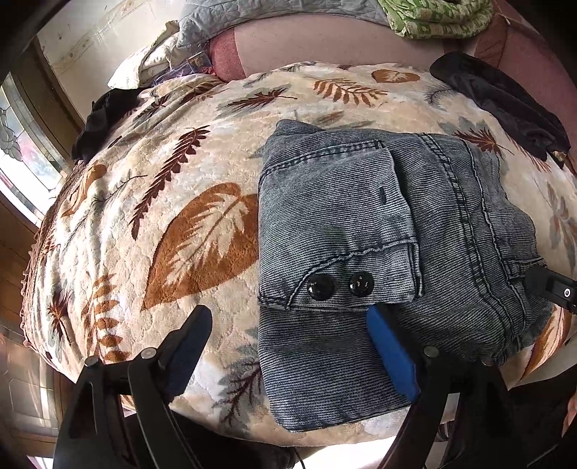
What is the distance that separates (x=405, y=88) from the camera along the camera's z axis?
30.4 cm

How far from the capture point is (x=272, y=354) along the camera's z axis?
0.108m

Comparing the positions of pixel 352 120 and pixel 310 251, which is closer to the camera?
pixel 310 251

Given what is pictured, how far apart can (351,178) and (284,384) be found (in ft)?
0.403

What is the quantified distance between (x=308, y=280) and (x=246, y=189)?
0.137 metres

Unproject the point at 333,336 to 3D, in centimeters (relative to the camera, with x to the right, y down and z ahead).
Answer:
(2.3, 4.4, 10.4)

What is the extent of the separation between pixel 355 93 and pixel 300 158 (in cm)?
25.7

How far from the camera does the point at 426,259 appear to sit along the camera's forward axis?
0.100m

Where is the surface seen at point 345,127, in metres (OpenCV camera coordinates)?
(0.076, -0.158, 0.251)

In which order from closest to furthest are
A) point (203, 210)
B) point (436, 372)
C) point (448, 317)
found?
1. point (436, 372)
2. point (448, 317)
3. point (203, 210)

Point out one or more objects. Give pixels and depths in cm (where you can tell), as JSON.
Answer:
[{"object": "black garment", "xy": [505, 104]}, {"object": "grey quilt", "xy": [277, 5]}, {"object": "blue-grey denim pants", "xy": [389, 231], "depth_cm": 10.9}, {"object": "leaf-print blanket", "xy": [163, 201], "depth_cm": 23.5}, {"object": "green cloth", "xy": [436, 17]}]

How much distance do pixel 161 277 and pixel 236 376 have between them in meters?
0.110

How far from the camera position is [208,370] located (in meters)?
0.136

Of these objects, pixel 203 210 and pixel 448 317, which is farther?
pixel 203 210

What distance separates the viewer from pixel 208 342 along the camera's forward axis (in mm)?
142

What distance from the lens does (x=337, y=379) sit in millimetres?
90

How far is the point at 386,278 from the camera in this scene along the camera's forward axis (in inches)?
4.09

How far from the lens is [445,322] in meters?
0.089
